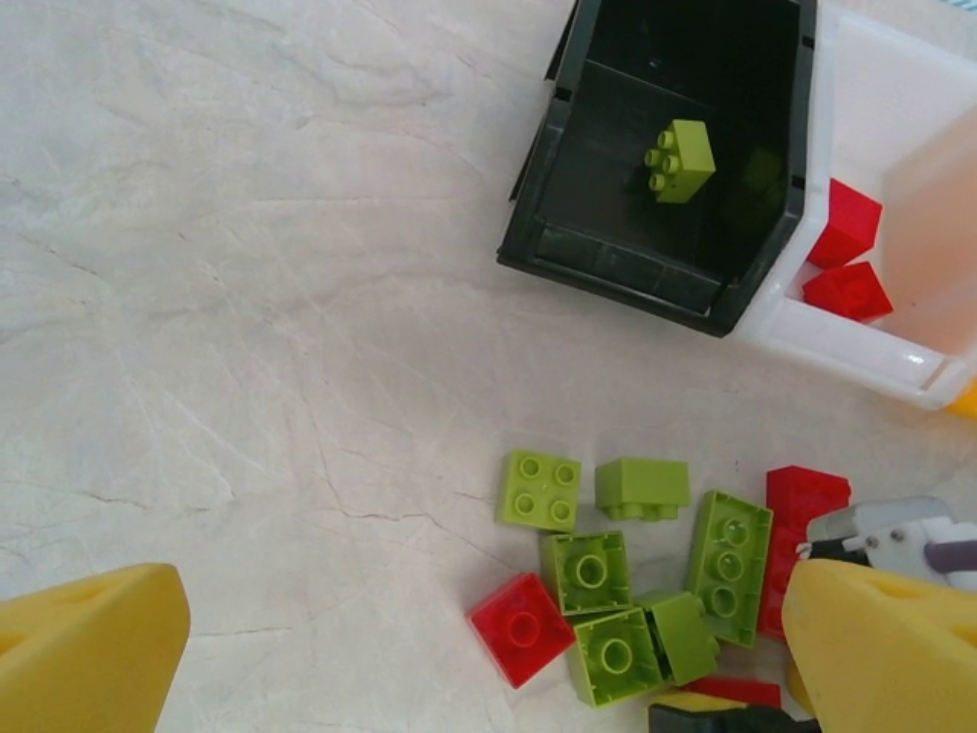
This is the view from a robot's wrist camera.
Should a centred tool travel towards or away from the left side of the frame to grab the larger red lego seen at [802, 495]? Away from
In pixel coordinates with the origin at the top-left and y increasing downward, which has the larger y value: the larger red lego seen at [802, 495] or the small red lego seen at [735, 687]? The small red lego
Imagine wiping the image blank with a sideways stroke beginning at the right border. Does the white bin seen at [893, 100] vanish ahead of the centre point? Yes
